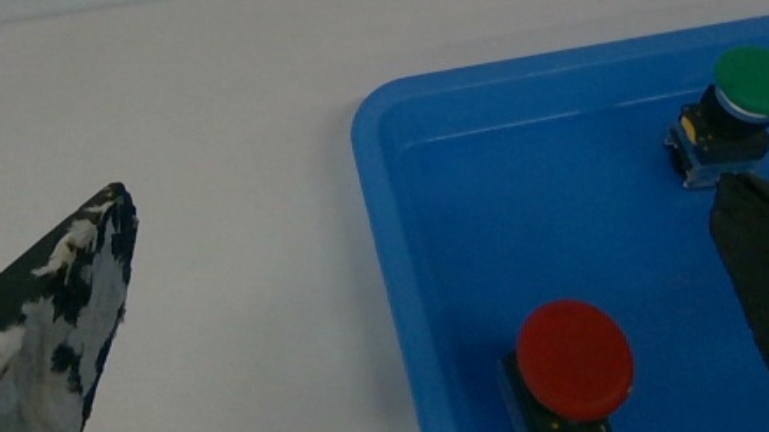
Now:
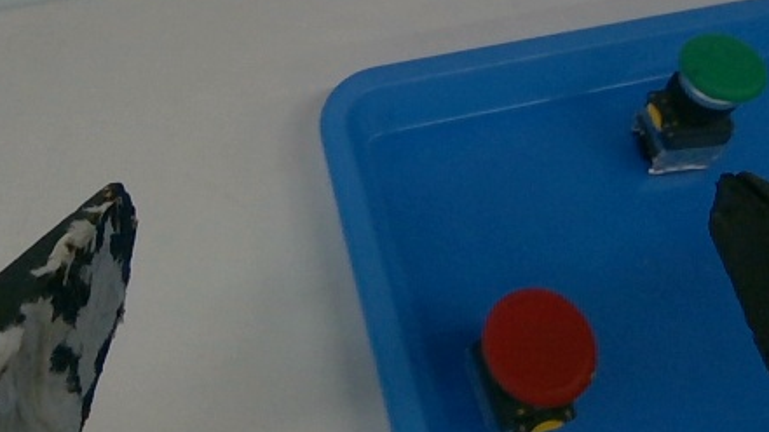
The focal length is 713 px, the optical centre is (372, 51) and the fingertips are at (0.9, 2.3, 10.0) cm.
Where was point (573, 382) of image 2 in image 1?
[609, 395]
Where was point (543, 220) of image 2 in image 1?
[576, 232]
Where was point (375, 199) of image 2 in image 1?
[406, 209]
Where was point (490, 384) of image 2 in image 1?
[524, 396]
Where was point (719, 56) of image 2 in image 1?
[755, 69]
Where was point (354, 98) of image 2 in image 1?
[385, 108]
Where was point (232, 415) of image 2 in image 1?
[261, 423]
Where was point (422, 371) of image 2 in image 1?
[454, 383]
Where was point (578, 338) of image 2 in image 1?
[614, 351]
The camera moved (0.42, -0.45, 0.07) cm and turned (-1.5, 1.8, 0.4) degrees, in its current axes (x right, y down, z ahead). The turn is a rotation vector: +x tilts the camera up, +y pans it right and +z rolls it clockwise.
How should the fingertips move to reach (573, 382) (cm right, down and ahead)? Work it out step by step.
Match in image 1: (609, 395)
Lens distortion: small
Without the rotation = (609, 395) rotated by (1.5, -1.8, -0.4) degrees = (584, 367)
Shift in y = 367 - 382 = -15 px
Pixels from centre = 367 - 51 = 316 px
Depth = (focal length × move down - pixels from centre × move ahead) / shift = (713 × (-0.45) - 316 × 0.07) / (-15) = (-320.85 - 22.12) / (-15) = -342.97 / (-15) = 22.9 cm
Right of the camera = (x - centre x) × depth / focal length = (573 - 372) × 22.9 / 713 = 6.5 cm
Down from the camera = (y - centre y) × depth / focal length = (382 - 51) × 22.9 / 713 = 10.6 cm
Offset = (right, down, depth) - fingertips = (6.5, 10.6, 22.9) - (0.9, 2.3, 10.0) = (5.6, 8.3, 12.9) cm
Between the fingers? no
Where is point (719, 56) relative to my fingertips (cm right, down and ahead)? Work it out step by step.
Match in image 1: (755, 69)
Lens distortion: small
Without the rotation = (755, 69) rotated by (1.5, -1.8, -0.4) degrees = (727, 48)
Shift in x = 727 - 719 = 8 px, too small to triangulate
Depth ≈ 32.1 cm
Right of the camera = (x - centre x) × depth / focal length = (719 - 372) × 32.1 / 713 = 15.6 cm
Down from the camera = (y - centre y) × depth / focal length = (56 - 51) × 32.1 / 713 = 0.2 cm
Offset = (right, down, depth) - fingertips = (15.6, 0.2, 32.1) - (0.9, 2.3, 10.0) = (14.7, -2.1, 22.1) cm
Between the fingers? no
